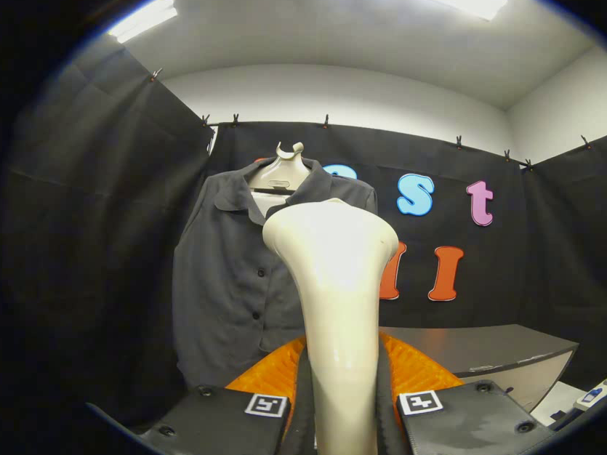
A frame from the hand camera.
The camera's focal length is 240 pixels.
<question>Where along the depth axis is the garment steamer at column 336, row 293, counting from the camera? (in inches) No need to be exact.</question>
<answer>approximately 4 in</answer>
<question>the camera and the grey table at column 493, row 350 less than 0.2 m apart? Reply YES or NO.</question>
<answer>NO</answer>
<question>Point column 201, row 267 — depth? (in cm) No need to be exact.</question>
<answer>approximately 47 cm</answer>
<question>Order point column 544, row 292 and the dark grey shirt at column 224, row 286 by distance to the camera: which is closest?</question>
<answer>the dark grey shirt at column 224, row 286</answer>
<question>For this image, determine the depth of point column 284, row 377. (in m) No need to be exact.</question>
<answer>approximately 0.09 m</answer>
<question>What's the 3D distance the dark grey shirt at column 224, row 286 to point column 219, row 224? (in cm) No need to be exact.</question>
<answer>approximately 15 cm</answer>
